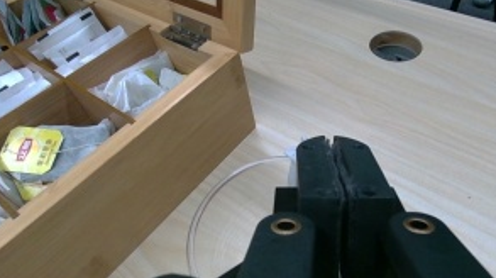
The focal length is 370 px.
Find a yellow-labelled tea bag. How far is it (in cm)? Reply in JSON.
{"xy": [31, 146], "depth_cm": 21.5}
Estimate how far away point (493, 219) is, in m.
0.23
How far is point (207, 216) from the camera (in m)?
0.25
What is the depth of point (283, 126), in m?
0.30
